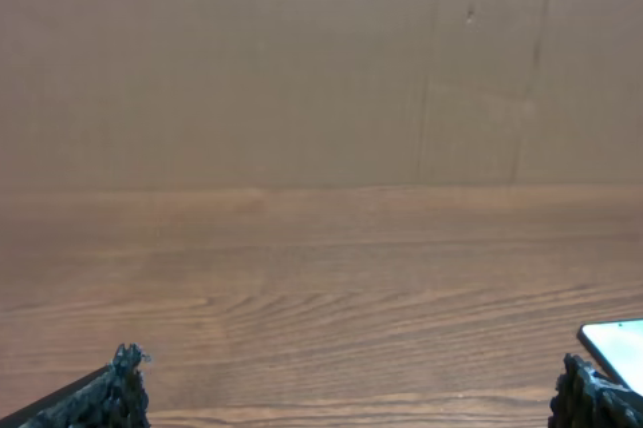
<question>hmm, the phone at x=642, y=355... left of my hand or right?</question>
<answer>Right</answer>
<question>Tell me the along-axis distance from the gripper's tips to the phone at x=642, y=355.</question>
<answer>Around 7.5 inches</answer>
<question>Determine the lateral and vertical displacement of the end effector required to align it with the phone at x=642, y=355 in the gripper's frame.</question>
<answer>Right: 8.8 inches, down: 6.4 inches</answer>
